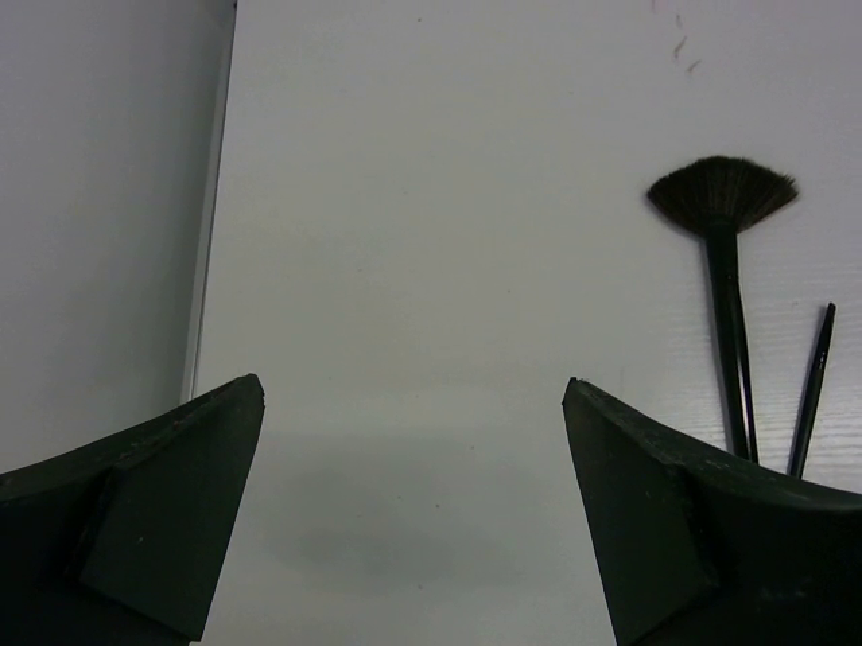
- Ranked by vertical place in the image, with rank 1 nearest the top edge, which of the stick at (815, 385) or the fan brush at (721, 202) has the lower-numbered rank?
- The fan brush
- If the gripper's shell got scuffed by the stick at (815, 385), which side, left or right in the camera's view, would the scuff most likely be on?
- Right
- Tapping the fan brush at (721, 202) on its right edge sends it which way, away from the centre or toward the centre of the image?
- Toward the centre
